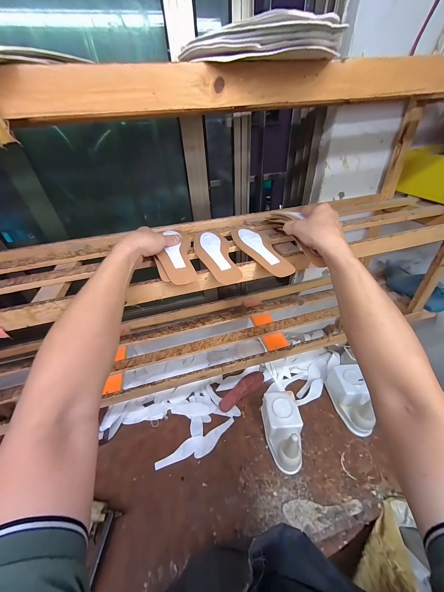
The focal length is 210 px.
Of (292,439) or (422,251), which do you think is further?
(422,251)

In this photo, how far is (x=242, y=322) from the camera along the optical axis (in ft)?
2.978

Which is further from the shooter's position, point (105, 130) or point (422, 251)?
point (422, 251)

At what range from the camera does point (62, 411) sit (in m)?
0.207

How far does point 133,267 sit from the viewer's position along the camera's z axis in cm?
34.1

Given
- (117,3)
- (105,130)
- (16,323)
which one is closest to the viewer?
(16,323)

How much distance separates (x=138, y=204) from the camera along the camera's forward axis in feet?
2.284

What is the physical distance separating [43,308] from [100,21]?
1.789ft

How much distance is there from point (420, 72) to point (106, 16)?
1.796 feet

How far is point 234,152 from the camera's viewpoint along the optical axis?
2.009ft

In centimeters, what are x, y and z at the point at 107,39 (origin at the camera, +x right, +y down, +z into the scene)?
(-22.6, -50.3, 42.0)

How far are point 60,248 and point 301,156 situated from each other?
740mm

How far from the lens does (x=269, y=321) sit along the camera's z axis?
68.5 centimetres

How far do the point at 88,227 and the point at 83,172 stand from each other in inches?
5.65

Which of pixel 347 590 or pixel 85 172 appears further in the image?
pixel 85 172

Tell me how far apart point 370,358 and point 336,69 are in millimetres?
378

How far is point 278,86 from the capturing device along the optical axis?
26.5cm

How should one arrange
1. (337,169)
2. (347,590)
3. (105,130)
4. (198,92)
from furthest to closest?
(337,169)
(105,130)
(198,92)
(347,590)

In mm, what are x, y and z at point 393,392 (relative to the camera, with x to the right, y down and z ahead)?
(218, 123, 273)

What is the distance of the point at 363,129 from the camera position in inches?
22.89

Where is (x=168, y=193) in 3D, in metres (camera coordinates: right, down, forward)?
(-0.181, -0.349, 0.726)

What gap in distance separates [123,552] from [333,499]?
0.570 metres

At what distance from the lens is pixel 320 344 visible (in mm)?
609
